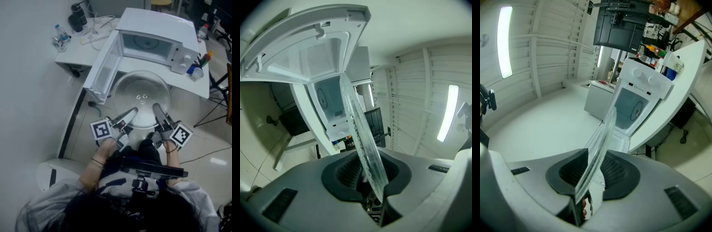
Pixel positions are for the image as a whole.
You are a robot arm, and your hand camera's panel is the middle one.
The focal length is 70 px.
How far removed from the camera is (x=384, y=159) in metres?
0.066

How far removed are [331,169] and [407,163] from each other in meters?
0.073

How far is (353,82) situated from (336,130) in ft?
2.234

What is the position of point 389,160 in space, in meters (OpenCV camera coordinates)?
(0.034, 0.048, 0.058)

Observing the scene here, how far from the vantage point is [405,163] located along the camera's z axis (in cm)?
4.9

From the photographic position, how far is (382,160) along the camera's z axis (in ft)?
0.224

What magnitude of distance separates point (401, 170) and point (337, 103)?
68.9cm

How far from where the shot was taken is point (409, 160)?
5.1cm

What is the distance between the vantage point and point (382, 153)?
0.241 ft

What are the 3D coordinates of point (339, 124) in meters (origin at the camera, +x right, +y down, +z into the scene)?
(-0.123, 0.065, 0.507)

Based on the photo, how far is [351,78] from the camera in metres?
0.847

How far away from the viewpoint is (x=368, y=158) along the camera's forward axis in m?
0.066

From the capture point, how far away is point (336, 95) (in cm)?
63.6
